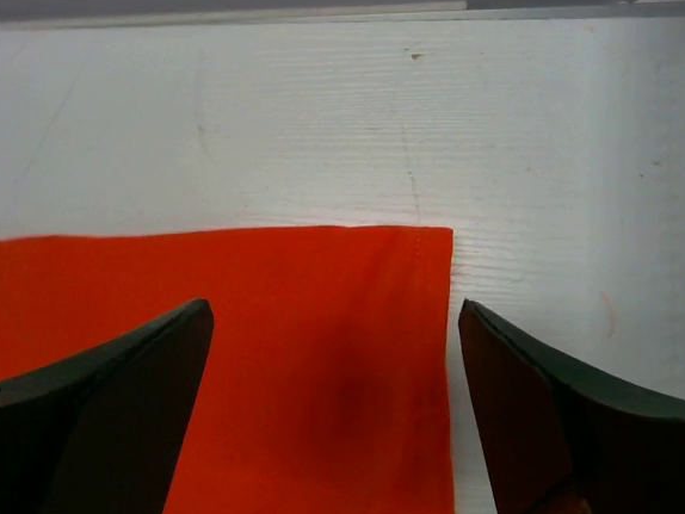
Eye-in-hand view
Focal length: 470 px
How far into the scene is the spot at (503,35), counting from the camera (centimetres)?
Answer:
26 centimeters
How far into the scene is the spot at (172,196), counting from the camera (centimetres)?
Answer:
28 centimeters
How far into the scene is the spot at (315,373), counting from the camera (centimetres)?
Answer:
25 centimeters
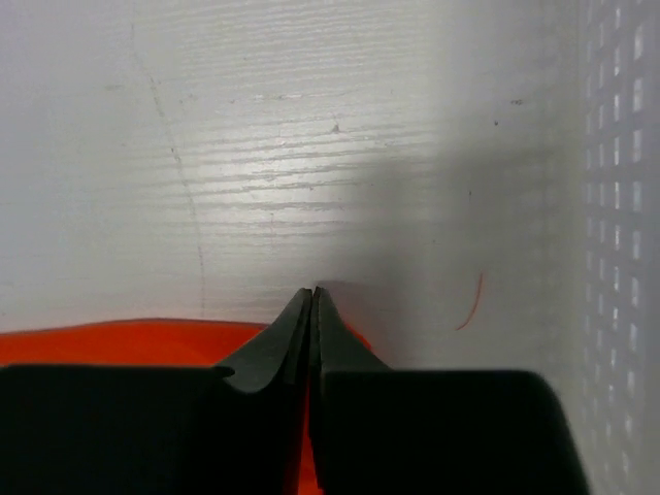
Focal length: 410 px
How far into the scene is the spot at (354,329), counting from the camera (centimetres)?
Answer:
16 centimeters
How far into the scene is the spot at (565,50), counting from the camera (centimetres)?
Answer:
13 centimeters
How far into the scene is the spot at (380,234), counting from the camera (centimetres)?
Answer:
15 centimeters
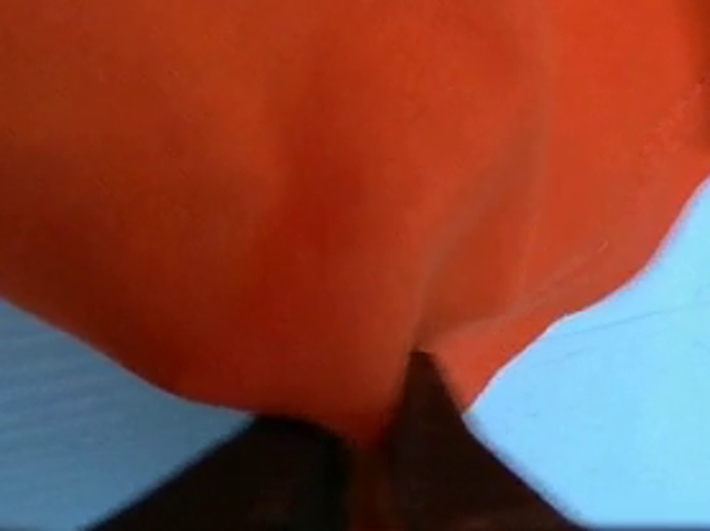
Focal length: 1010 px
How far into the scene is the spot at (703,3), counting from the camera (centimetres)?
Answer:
15 centimeters
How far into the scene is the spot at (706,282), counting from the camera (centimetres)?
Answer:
18 centimeters
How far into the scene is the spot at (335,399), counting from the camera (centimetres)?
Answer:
12 centimeters
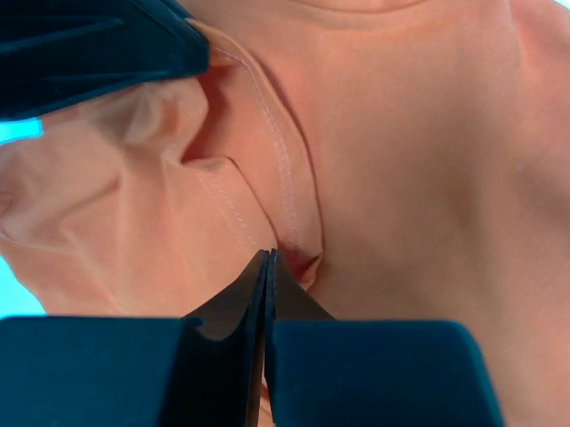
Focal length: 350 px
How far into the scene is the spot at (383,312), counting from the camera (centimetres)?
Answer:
15 centimeters
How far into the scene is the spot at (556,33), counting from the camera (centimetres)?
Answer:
11 centimeters
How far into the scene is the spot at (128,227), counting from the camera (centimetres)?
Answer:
20 centimeters
